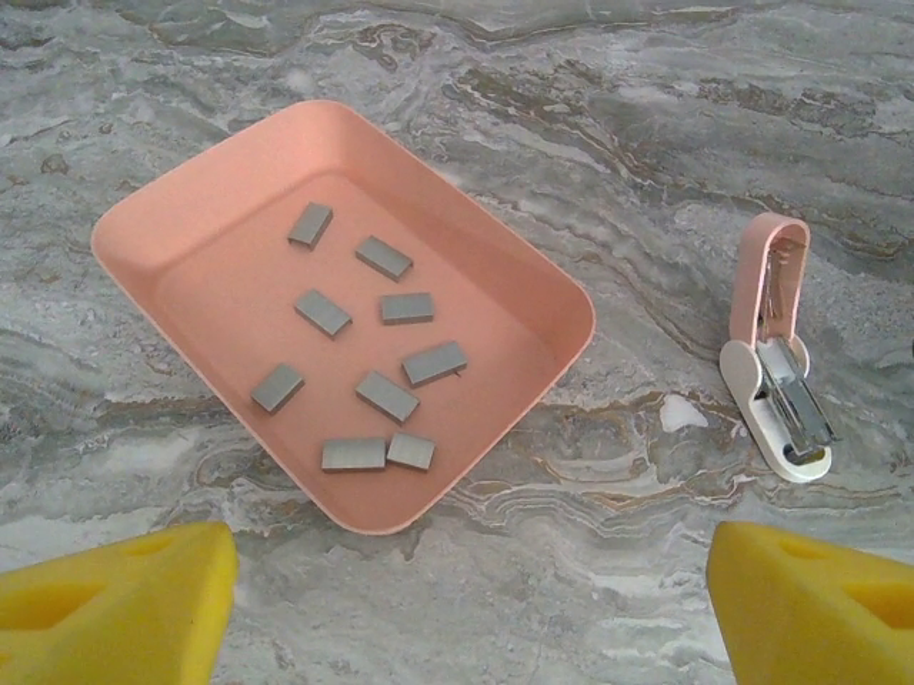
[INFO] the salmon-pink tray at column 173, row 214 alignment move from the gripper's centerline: left 0.135m / up 0.016m
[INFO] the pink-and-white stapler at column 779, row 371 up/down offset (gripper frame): down 0.045m
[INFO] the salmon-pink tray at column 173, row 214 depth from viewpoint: 0.252m
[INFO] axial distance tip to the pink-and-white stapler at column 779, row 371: 0.148m
